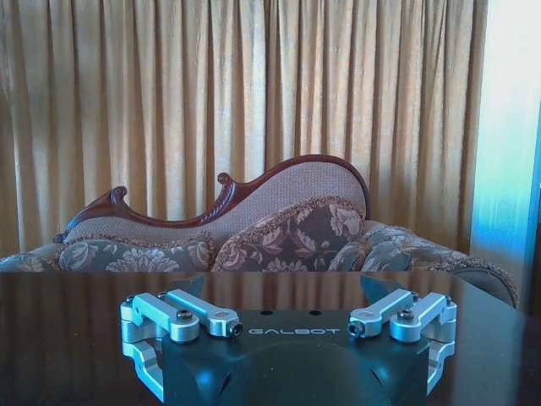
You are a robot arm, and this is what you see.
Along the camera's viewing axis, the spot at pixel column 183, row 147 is 2.265m out.
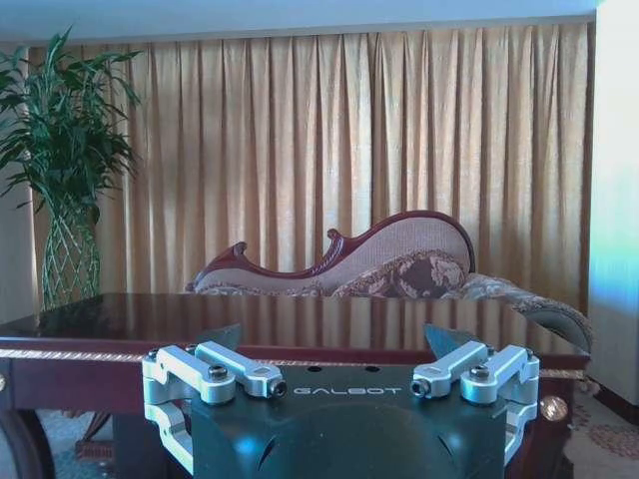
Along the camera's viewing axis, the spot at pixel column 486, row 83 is 2.740m out.
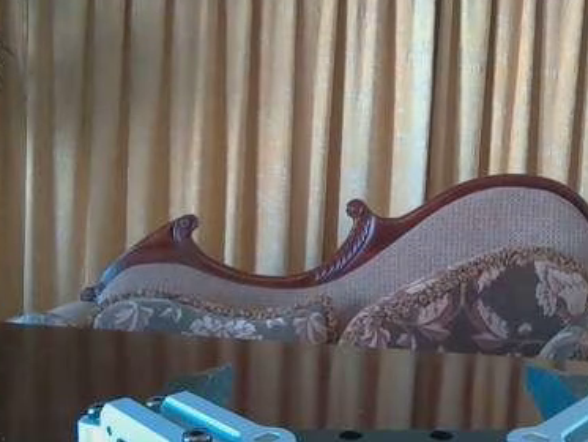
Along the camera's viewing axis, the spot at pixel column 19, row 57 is 2.691m out.
